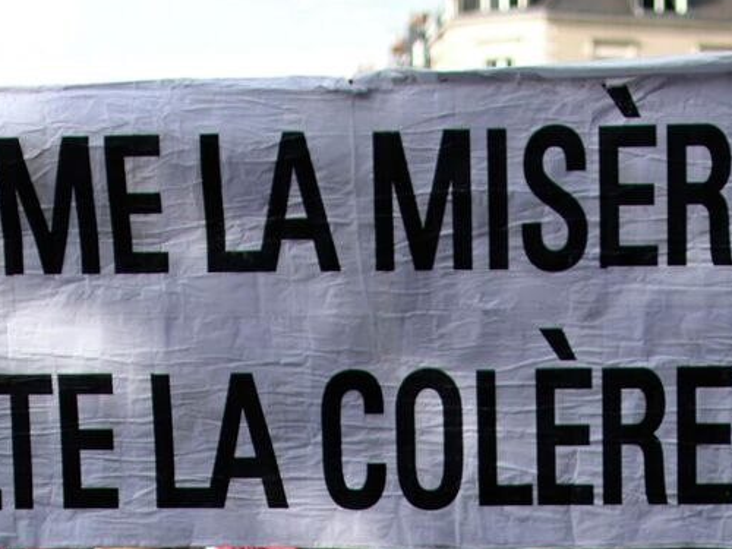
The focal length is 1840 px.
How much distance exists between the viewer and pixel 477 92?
3800 mm

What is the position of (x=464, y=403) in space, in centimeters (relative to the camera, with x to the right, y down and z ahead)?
(21, 27, 382)

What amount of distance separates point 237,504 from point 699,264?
1.09 metres

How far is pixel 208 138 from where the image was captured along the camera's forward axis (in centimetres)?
388

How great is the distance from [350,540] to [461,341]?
0.49 m

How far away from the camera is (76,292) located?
12.9 feet

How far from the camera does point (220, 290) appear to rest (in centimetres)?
390

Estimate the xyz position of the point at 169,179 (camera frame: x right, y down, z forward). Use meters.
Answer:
(-0.42, -0.20, 3.92)

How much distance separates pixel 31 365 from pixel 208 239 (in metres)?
0.47

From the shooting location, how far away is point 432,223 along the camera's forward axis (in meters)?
3.82

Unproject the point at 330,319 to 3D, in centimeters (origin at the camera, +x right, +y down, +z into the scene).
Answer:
(-7, 10, 386)

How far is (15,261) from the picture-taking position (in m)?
3.96

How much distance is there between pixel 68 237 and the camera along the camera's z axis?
395cm

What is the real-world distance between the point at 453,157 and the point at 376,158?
16 centimetres

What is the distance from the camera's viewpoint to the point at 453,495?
3843 mm

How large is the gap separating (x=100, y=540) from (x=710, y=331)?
137cm

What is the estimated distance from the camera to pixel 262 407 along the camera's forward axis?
3881mm

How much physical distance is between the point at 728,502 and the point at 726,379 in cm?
26
